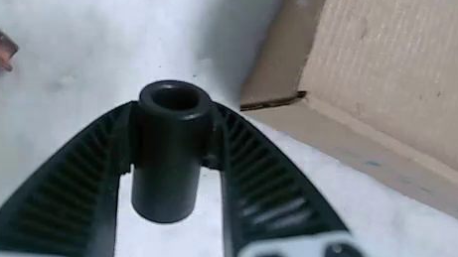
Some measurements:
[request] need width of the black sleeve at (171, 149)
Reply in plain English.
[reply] Somewhere near 20 mm.
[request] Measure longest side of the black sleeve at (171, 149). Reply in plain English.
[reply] About 41 mm, I think.
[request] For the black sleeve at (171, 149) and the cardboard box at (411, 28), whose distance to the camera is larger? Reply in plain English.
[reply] The cardboard box, I'd say.
